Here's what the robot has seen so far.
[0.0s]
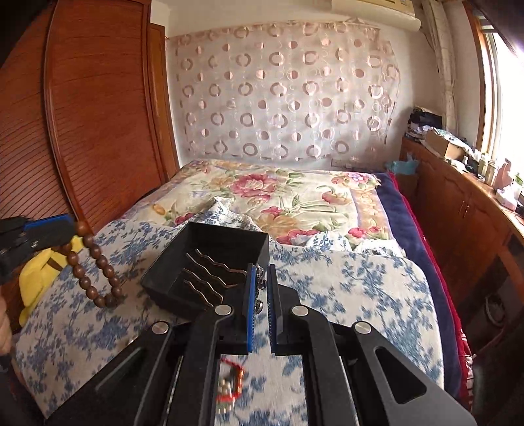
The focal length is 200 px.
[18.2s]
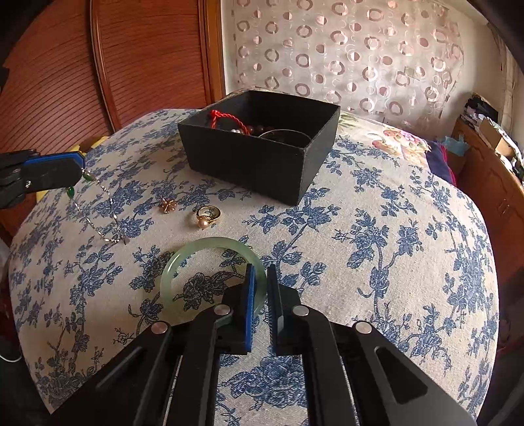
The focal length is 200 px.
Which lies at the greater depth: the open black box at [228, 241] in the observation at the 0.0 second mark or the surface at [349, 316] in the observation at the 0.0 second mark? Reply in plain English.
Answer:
The open black box at [228, 241] in the observation at the 0.0 second mark is further.
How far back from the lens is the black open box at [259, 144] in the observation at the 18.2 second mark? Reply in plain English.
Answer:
Estimated at 13.9 centimetres.
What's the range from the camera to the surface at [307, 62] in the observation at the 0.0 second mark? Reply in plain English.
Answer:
140.0 centimetres, roughly.
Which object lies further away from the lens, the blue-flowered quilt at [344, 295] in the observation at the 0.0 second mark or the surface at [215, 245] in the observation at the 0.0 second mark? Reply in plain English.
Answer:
The surface at [215, 245] in the observation at the 0.0 second mark lies farther out.
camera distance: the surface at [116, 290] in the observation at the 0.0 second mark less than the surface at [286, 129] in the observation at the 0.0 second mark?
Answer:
Yes.
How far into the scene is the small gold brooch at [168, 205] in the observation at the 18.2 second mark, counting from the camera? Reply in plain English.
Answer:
17.0 centimetres or so.
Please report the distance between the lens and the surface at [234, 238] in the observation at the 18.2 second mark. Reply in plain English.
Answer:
15.2 centimetres.
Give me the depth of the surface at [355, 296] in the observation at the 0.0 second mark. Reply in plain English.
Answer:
Approximately 23.5 centimetres.
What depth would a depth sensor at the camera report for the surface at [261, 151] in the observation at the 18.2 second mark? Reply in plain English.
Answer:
Somewhere near 14.3 centimetres.
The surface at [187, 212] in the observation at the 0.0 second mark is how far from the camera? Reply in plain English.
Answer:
Roughly 94.6 centimetres.
